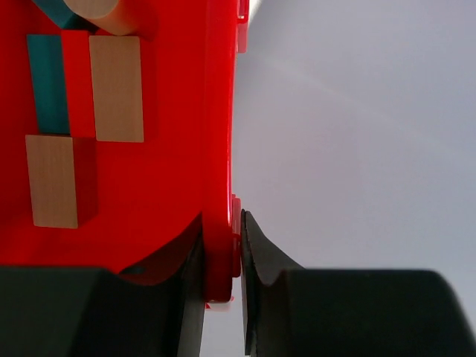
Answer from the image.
Please report the distance between the lens and the red block at pixel (75,41). (Unit: inches) Digits only. -> 5.4
How long is the red block at pixel (75,41) please (inches)? Digits only. -> 2.0
Depth of the teal block at pixel (45,48) from the viewer (inches)? Digits only. -> 5.7
